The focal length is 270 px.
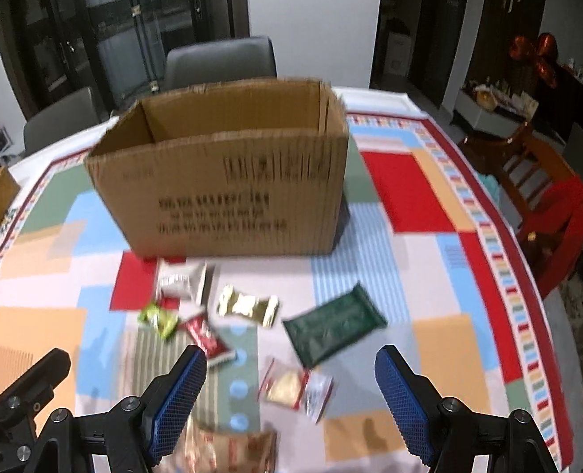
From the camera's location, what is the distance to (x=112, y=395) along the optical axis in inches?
7.95

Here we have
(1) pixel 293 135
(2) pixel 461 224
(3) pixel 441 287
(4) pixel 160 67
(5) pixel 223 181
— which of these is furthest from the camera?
(4) pixel 160 67

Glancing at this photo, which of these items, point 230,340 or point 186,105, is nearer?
point 230,340

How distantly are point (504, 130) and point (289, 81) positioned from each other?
7.719ft

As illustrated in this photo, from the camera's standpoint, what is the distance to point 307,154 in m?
0.198

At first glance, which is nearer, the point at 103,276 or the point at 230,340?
the point at 230,340

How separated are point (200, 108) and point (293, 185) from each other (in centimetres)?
18.2

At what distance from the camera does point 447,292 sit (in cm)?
27.4

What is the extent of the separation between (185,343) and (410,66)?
3744 mm

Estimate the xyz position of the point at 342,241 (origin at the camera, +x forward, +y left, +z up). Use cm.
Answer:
(31.8, -6.0, -0.6)

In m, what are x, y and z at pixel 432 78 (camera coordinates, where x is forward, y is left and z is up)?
(2.319, -1.499, 1.774)

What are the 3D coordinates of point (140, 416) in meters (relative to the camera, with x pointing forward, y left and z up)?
(0.062, 0.048, -0.055)

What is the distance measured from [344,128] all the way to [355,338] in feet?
0.607

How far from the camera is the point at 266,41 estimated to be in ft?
2.379

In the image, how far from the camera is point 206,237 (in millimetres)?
271

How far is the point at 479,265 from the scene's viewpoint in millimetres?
297

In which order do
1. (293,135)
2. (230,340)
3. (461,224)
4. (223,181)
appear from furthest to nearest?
(461,224) > (230,340) > (223,181) > (293,135)

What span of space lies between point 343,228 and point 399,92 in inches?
113.48

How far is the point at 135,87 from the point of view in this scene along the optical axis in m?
1.264

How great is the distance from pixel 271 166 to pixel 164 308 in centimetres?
18.8

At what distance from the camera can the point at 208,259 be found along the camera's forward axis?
0.305 metres

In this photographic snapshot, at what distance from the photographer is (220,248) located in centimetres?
28.6

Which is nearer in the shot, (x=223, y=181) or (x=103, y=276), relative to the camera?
(x=223, y=181)
